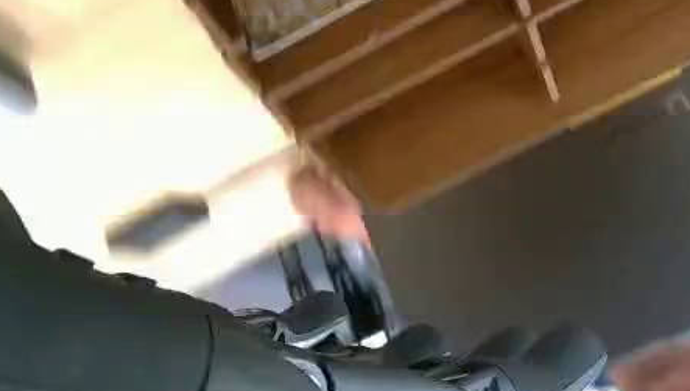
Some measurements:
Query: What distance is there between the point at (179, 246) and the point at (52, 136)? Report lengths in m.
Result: I'd say 0.217 m.
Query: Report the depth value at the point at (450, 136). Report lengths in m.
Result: The depth is 0.308 m.
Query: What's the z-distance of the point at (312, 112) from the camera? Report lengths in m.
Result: I'd estimate 0.262 m.
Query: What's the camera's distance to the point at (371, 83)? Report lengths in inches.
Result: The camera is 10.3 in from the point at (371, 83).
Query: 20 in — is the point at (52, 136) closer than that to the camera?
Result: yes
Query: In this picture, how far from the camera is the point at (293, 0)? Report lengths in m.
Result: Somewhere near 0.201 m.
